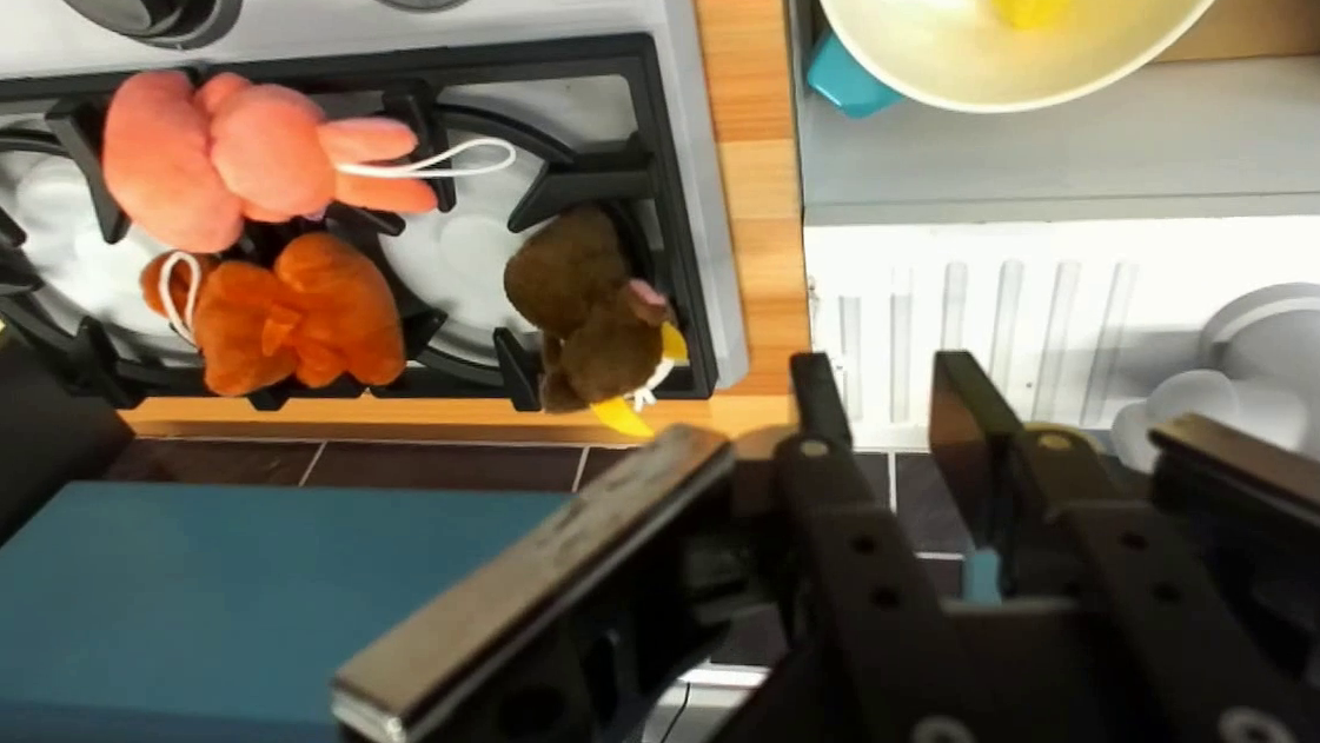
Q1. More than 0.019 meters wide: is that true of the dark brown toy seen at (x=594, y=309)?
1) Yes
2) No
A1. 1

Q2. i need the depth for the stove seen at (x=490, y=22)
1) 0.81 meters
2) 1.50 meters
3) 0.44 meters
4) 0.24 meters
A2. 4

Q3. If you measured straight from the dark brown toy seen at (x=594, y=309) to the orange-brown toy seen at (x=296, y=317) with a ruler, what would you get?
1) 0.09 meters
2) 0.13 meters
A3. 1

